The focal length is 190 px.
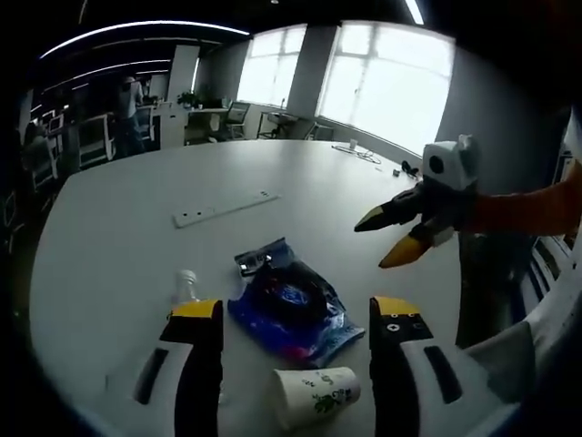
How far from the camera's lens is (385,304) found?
0.091 metres

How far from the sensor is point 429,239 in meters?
0.165

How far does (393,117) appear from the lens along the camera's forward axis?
1.955m

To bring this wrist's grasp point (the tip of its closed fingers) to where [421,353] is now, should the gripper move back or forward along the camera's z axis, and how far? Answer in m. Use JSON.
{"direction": "back", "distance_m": 0.078}

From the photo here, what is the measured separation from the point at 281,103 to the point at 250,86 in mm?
1188

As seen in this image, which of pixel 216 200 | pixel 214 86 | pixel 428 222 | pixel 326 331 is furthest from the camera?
pixel 214 86

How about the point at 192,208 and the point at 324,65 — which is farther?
the point at 324,65

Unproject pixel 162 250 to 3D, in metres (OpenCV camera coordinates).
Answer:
(-0.243, 0.062, 0.280)

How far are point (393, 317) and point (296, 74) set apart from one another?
3.514 meters

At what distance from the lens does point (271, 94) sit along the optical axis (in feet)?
10.382

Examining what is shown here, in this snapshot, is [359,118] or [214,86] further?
[214,86]

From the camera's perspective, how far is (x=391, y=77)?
1.743m

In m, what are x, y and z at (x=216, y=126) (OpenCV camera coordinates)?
(-1.472, -1.659, 3.036)

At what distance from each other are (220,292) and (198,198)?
28.5 cm

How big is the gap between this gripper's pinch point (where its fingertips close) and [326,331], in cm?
12.5

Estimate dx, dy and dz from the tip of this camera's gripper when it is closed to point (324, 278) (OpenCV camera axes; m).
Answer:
(0.051, 0.059, 0.200)

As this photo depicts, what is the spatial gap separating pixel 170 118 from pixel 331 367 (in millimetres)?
3188

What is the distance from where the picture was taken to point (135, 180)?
44.0 centimetres

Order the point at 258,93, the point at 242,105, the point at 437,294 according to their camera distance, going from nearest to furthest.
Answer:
the point at 437,294
the point at 242,105
the point at 258,93

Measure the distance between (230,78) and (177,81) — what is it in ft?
5.634

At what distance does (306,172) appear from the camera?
2.502ft

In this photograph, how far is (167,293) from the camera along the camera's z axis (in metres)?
0.220

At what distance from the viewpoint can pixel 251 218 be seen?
423 millimetres

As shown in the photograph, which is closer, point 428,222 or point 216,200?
point 428,222

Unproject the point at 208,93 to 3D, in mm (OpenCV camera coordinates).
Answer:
(-2666, -3717, 4480)

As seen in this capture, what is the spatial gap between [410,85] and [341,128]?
119.1 centimetres

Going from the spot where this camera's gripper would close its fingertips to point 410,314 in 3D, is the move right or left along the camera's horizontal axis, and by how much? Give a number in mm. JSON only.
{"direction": "right", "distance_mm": 59}
